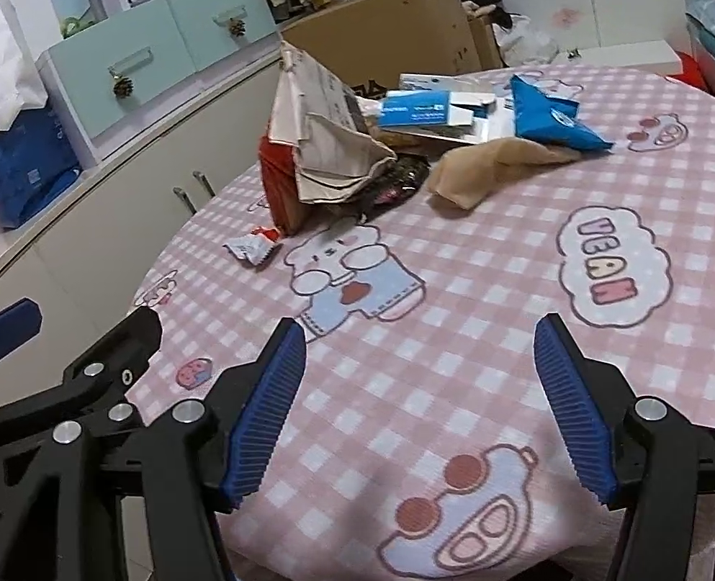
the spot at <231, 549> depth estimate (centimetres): 17.6
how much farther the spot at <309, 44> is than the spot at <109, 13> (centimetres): 27.3
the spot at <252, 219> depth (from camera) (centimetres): 42.3
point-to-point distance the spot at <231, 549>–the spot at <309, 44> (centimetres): 121.0
